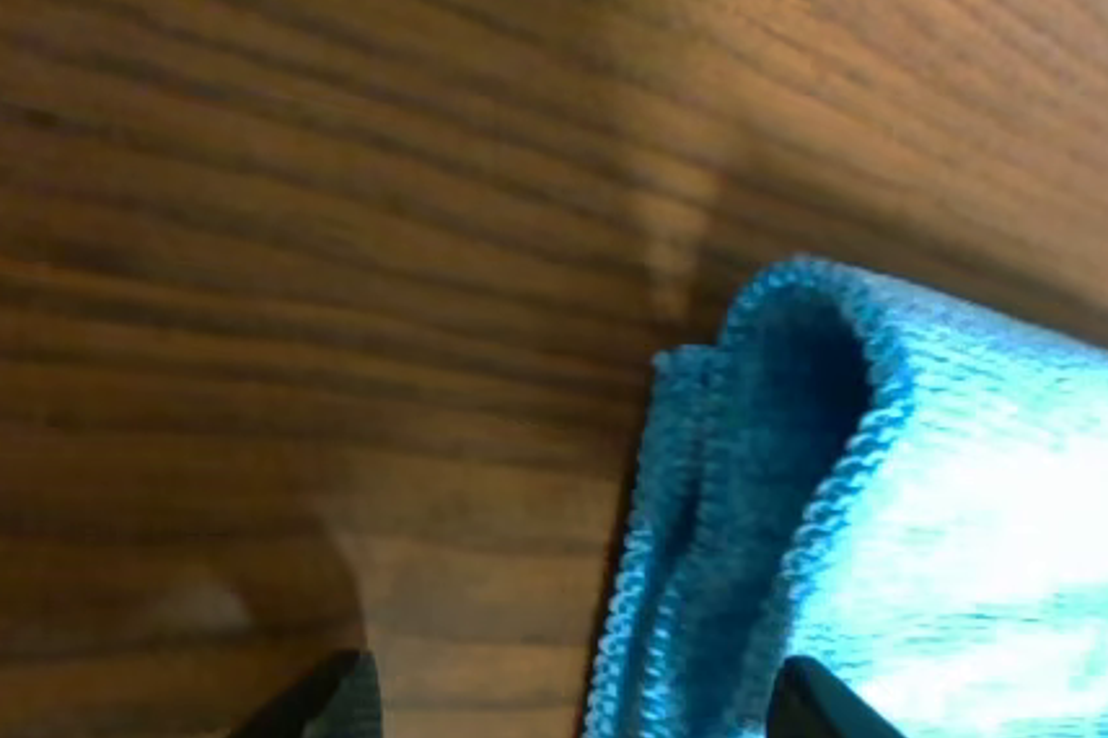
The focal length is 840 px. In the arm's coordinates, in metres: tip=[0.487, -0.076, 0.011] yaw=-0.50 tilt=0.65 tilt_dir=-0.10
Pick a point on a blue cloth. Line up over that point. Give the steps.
Blue cloth: pixel (1013, 516)
Spot straight below the gripper: (483, 631)
Error right in the picture ≈ 0.086 m
Error up in the picture ≈ 0.005 m
Picture right, in the arm's axes = (cos(yaw), sin(yaw)) = (cos(-0.50), sin(-0.50)) = (0.878, -0.479)
Picture up, in the arm's axes = (-sin(yaw), cos(yaw)) = (0.479, 0.878)
Move = error right × picture right + error up × picture up = 0.086 × (0.878, -0.479) + 0.005 × (0.479, 0.878) = (0.078, -0.037) m
Target = tip + move = (0.487, -0.076) + (0.078, -0.037) = (0.565, -0.113) m
Distance to move = √(0.078² + (-0.037)²) = 0.086 m
Already lined up (within 0.02 m)? 0.086 ≥ 0.02, so no
